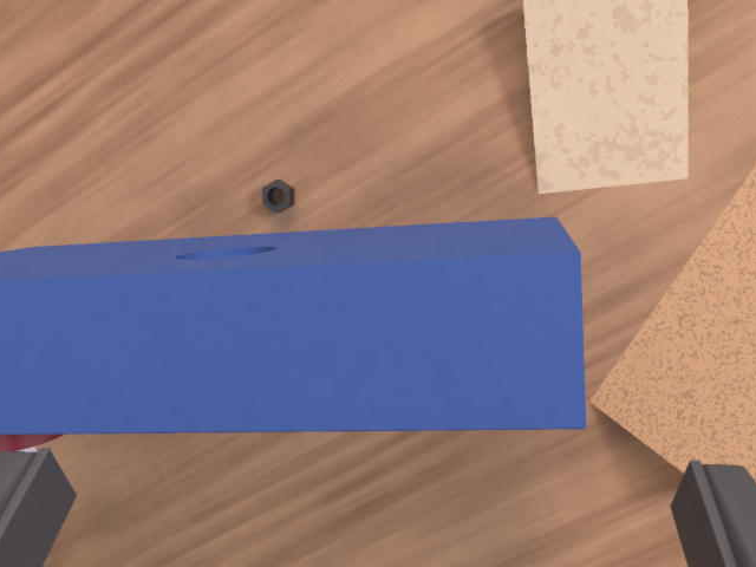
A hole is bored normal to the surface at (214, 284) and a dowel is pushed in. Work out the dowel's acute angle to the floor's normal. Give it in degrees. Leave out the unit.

0

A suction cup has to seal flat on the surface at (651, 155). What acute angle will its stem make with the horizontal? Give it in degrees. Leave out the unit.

79

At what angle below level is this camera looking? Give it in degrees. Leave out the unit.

74

